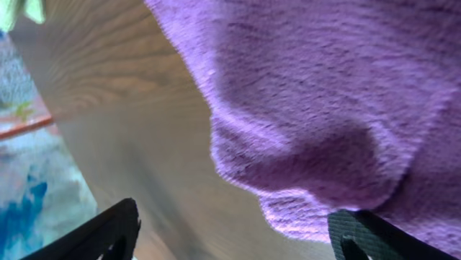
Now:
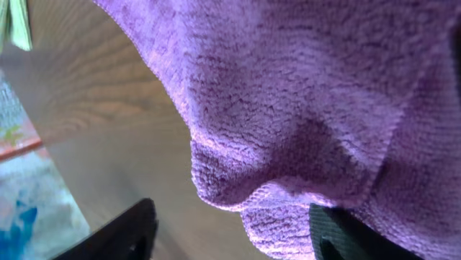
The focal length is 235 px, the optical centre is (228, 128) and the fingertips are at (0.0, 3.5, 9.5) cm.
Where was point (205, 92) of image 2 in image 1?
[232, 64]
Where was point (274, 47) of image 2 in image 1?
[313, 15]
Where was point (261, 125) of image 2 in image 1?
[289, 101]
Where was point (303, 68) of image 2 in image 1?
[344, 39]
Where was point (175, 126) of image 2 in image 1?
[192, 103]
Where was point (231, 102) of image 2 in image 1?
[258, 76]
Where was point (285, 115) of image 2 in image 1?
[316, 91]
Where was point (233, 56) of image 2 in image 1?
[267, 25]
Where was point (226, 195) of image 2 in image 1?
[247, 173]
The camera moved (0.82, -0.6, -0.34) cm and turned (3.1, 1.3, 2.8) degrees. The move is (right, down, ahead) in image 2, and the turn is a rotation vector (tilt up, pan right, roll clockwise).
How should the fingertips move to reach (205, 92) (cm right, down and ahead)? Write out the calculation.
Same point in image 1: (232, 64)
Lens distortion: small
Corrected for the turn = (232, 64) rotated by (-3.1, -1.3, -2.8) degrees = (224, 77)
Disparity in x = 224 - 205 = 19 px
Pixels from centre = 224 - 228 = -4 px
Depth = (focal length * move right - pixels from centre * move ahead) / disparity = (235 * 0.82 - (-4) * (-0.34)) / 19 = (192.7 - 1.36) / 19 = 191.34 / 19 = 10.1 cm
Right of the camera = (x - centre x) * depth / focal length = (205 - 228) * 10.1 / 235 = -1.0 cm
Down from the camera = (y - centre y) * depth / focal length = (92 - 128) * 10.1 / 235 = -1.5 cm
Offset = (right, down, depth) - fingertips = (-1.0, -1.5, 10.1) - (0.0, 3.5, 9.5) = (-1.0, -5.0, 0.6) cm
Would closing now pinch that exact spot? no
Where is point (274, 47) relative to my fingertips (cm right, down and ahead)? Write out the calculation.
Same point in image 1: (313, 15)
Lens distortion: small
Corrected for the turn = (313, 15) rotated by (-3.1, -1.3, -2.8) degrees = (300, 27)
Disparity in x = 300 - 274 = 26 px
Pixels from centre = 300 - 228 = 72 px
Depth = (focal length * move right - pixels from centre * move ahead) / disparity = (235 * 0.82 - 72 * (-0.34)) / 26 = (192.7 - (-24.48)) / 26 = 217.18 / 26 = 8.4 cm
Right of the camera = (x - centre x) * depth / focal length = (274 - 228) * 8.4 / 235 = 1.6 cm
Down from the camera = (y - centre y) * depth / focal length = (47 - 128) * 8.4 / 235 = -2.9 cm
Offset = (right, down, depth) - fingertips = (1.6, -2.9, 8.4) - (0.0, 3.5, 9.5) = (1.6, -6.4, -1.1) cm
Would closing now pinch that exact spot? no
